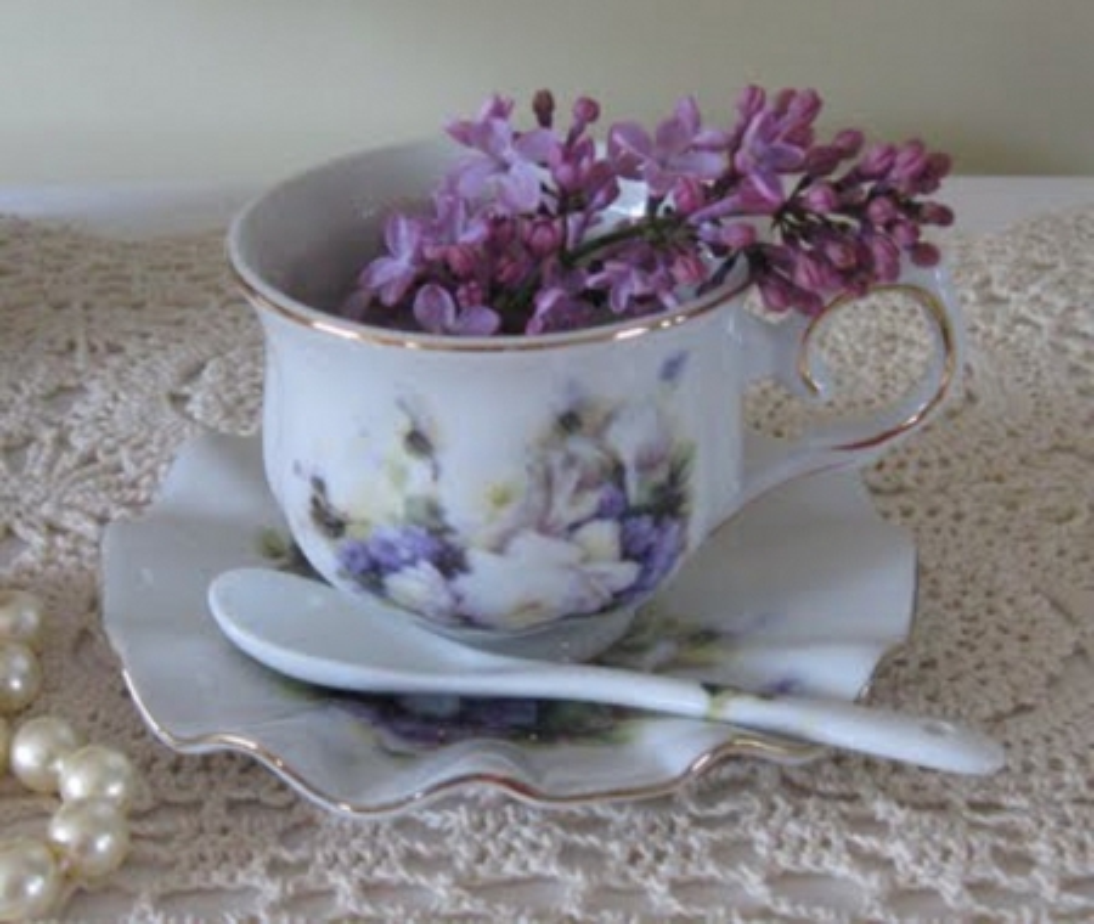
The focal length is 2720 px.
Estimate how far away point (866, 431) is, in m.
0.50
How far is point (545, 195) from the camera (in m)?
0.47
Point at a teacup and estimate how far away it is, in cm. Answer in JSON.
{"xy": [514, 429], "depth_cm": 44.5}
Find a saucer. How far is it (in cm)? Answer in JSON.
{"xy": [424, 750], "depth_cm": 45.6}
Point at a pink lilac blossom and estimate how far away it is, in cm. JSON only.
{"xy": [667, 249], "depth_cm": 44.9}
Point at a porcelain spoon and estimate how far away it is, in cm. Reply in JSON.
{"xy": [443, 665], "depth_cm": 47.7}
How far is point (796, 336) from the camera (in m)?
0.48
